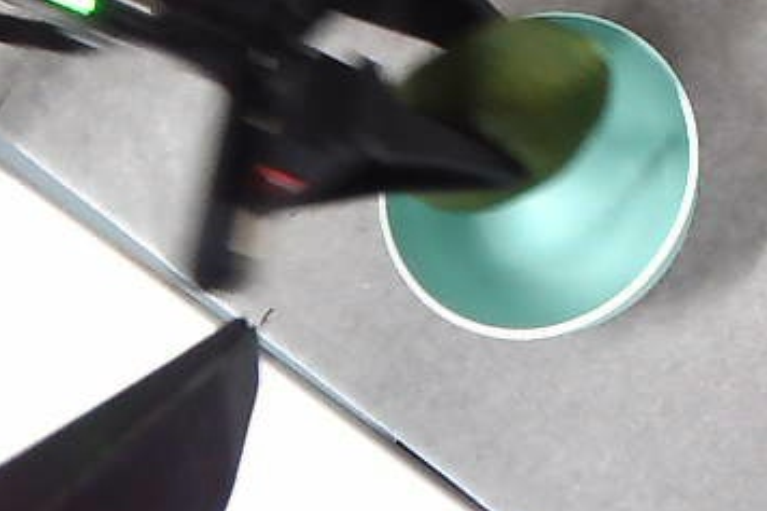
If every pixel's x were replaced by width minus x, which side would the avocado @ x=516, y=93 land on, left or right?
left
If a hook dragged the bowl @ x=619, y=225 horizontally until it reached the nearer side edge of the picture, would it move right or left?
right
